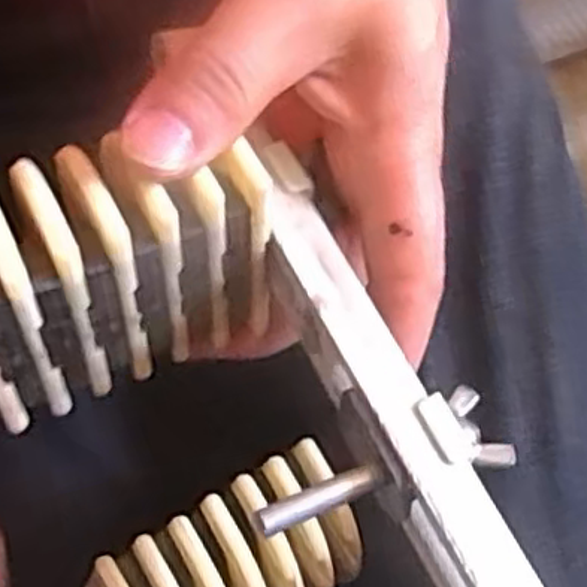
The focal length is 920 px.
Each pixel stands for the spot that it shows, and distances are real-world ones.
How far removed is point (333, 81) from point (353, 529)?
0.480ft

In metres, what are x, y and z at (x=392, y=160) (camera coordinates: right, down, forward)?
(0.026, -0.035, 0.240)

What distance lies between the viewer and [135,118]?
8.59 inches

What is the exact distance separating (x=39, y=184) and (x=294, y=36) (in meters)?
0.070

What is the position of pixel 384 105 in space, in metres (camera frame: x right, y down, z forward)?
(0.024, -0.049, 0.238)

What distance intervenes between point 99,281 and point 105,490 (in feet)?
0.470

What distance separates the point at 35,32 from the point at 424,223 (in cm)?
20.4

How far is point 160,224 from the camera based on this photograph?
0.722 feet

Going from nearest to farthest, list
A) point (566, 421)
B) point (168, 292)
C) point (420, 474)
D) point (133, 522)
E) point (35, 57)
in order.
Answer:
point (420, 474)
point (168, 292)
point (566, 421)
point (133, 522)
point (35, 57)

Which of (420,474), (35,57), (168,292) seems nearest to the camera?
(420,474)

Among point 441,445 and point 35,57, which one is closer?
point 441,445

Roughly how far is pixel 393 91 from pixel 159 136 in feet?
0.206

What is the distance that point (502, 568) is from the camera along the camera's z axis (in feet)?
0.649

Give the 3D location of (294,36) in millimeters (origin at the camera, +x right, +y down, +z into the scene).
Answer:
(1, -62, 224)

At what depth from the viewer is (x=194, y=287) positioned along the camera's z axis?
0.797 feet

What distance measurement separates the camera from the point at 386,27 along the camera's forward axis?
9.17 inches

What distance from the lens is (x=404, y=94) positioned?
23.9 cm

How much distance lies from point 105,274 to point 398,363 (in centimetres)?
7.4

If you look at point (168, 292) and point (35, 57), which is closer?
point (168, 292)

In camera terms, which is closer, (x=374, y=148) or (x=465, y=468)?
(x=465, y=468)

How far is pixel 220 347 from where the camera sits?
0.275 metres

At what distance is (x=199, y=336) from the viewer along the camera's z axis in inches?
10.43

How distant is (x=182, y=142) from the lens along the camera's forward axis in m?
0.217
